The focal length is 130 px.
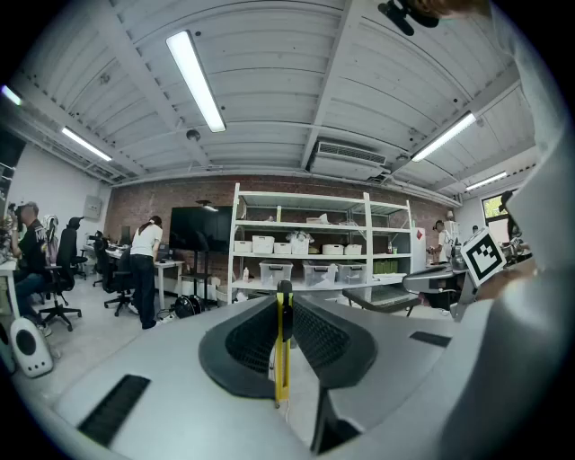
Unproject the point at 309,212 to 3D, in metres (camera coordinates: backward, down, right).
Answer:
(-2.496, -0.354, 0.455)

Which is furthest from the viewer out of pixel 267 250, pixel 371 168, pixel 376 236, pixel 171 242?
pixel 376 236

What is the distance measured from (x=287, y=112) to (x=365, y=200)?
174.1cm

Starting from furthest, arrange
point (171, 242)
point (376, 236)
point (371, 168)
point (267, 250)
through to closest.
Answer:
point (376, 236), point (371, 168), point (171, 242), point (267, 250)

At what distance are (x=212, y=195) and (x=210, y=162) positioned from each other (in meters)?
0.842

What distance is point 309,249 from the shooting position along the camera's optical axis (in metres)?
2.095

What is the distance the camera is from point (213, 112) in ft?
3.558

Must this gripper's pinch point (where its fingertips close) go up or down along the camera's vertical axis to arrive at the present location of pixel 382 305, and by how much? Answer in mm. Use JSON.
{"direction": "down", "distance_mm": 542}

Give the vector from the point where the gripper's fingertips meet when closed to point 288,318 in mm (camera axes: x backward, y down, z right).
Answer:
(9, 19, -5)

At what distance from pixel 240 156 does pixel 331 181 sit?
195.0 centimetres

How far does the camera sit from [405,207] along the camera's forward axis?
197.3 centimetres

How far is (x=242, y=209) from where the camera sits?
95.77 inches

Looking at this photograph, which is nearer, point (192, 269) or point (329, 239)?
point (192, 269)

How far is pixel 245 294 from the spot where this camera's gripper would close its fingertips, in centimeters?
185.7

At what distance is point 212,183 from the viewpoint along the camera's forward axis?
2.473 meters

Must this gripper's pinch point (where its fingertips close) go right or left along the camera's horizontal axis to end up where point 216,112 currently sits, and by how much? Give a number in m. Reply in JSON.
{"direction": "left", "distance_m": 0.746}

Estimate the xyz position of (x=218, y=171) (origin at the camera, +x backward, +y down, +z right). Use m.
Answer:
(-2.342, -1.166, -1.283)

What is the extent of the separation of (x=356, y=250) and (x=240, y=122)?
244.2 centimetres

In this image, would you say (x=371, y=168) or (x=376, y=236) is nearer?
(x=371, y=168)

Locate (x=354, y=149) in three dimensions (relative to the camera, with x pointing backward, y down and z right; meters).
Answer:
(-1.848, -1.319, 1.114)

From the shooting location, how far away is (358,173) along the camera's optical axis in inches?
92.64

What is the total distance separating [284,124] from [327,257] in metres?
1.942

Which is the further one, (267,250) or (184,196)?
(184,196)

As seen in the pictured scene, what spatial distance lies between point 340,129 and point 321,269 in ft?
6.503

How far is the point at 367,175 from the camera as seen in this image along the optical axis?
2.378 meters

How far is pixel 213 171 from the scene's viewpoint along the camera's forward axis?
2338 mm

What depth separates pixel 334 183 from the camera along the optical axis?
2.631m
